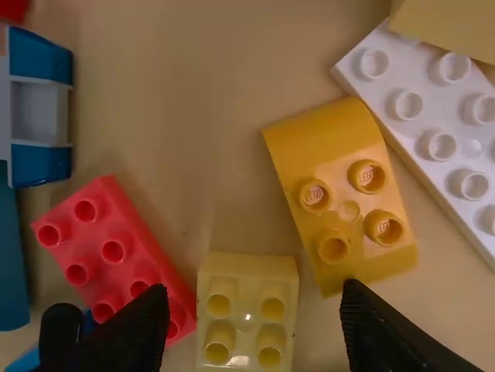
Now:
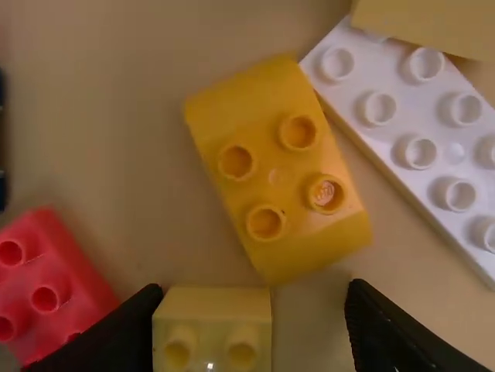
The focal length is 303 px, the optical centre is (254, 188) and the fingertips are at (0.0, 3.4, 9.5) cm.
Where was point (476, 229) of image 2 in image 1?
[487, 216]
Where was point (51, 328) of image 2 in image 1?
[117, 277]
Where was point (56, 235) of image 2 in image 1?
[120, 199]
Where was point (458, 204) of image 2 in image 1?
[471, 193]
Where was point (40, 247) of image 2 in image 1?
[109, 209]
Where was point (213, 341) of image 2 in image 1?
[250, 295]
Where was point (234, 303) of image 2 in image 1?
[267, 266]
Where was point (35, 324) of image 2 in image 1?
[104, 273]
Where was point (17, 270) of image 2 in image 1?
[90, 226]
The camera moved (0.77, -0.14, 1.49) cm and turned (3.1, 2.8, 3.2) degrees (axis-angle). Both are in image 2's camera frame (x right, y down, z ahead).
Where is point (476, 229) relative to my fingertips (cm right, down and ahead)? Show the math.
Same point in image 1: (487, 216)
Lens distortion: small
Without the rotation = (487, 216) rotated by (-3.1, -2.8, -3.2) degrees = (467, 219)
Shift in y = 219 - 229 = -10 px
Pixels from centre = 219 - 188 = 31 px
Depth = (focal length * move down - pixels from centre * move ahead) / shift = (303 * (-0.14) - 31 * 1.49) / (-10) = (-42.42 - 46.19) / (-10) = -88.61 / (-10) = 8.9 cm
Right of the camera = (x - centre x) * depth / focal length = (476 - 254) * 8.9 / 303 = 6.5 cm
Down from the camera = (y - centre y) * depth / focal length = (229 - 188) * 8.9 / 303 = 1.2 cm
From the fingertips = (right, down, depth) - fingertips = (6.5, 1.2, 8.9) - (0.0, 3.4, 9.5) = (6.5, -2.2, -0.6) cm
If I closed now, would that point be between the fingertips? no
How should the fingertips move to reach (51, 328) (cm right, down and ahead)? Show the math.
Same point in image 1: (117, 277)
Lens distortion: small
Without the rotation = (117, 277) rotated by (-3.1, -2.8, -3.2) degrees = (102, 306)
Shift in x = 102 - 51 = 51 px
Pixels from centre = 102 - 254 = -152 px
Depth = (focal length * move right - pixels from centre * move ahead) / shift = (303 * 0.77 - (-152) * 1.49) / 51 = (233.31 - (-226.48)) / 51 = 459.79 / 51 = 9.0 cm
Right of the camera = (x - centre x) * depth / focal length = (51 - 254) * 9.0 / 303 = -6.0 cm
Down from the camera = (y - centre y) * depth / focal length = (328 - 188) * 9.0 / 303 = 4.2 cm
From the fingertips = (right, down, depth) - fingertips = (-6.0, 4.2, 9.0) - (0.0, 3.4, 9.5) = (-6.0, 0.8, -0.5) cm
If I closed now, would that point be between the fingertips? no
